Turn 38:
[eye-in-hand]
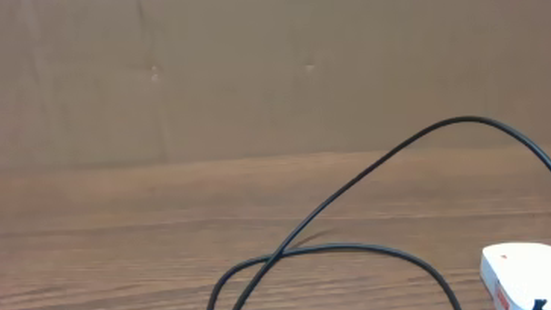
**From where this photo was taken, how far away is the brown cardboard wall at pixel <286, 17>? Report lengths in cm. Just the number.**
57.2

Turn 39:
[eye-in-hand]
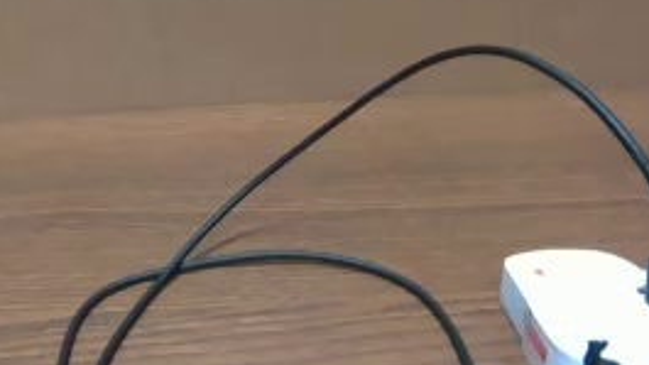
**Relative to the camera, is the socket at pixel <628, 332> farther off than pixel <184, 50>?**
No

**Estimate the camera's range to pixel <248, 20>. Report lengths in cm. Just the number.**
59.9

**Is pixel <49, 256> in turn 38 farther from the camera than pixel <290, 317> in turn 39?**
Yes

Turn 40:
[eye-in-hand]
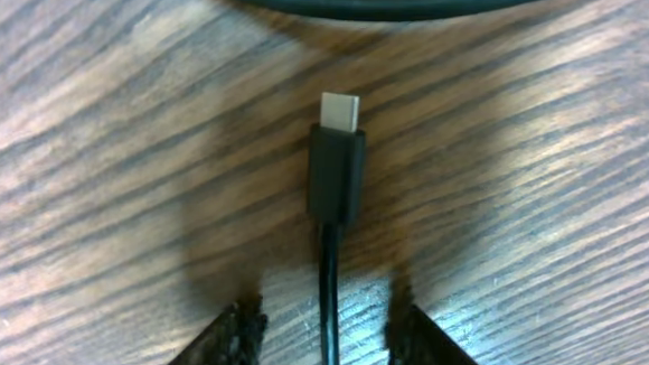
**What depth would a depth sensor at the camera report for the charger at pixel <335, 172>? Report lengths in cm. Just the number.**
7.9

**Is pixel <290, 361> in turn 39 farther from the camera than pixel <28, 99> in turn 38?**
No

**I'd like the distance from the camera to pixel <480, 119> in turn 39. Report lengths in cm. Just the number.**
60.0

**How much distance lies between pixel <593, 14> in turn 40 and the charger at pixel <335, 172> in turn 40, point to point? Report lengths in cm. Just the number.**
6.2

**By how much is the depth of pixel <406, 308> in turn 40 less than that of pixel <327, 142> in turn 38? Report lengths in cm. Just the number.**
53.2

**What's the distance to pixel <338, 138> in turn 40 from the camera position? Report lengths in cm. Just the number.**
7.8

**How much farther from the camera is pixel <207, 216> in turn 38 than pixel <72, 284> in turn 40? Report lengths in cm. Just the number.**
41.2

